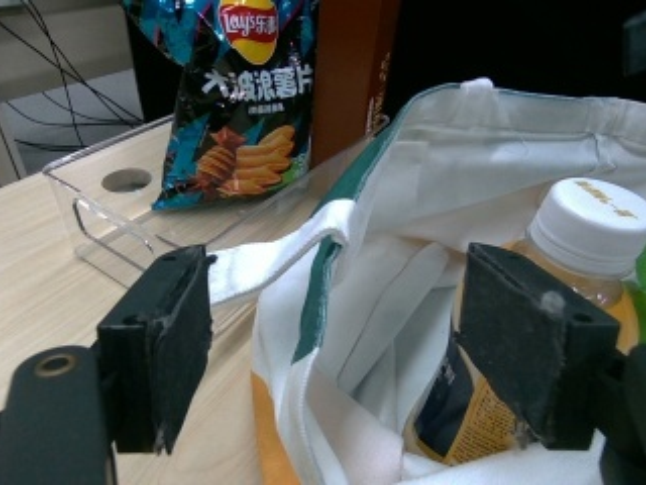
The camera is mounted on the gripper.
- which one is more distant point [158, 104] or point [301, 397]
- Point [158, 104].
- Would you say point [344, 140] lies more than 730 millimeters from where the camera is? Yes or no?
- No.
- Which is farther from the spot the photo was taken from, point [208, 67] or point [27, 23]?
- Point [27, 23].
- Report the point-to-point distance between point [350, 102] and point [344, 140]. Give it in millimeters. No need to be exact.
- 35 millimeters.
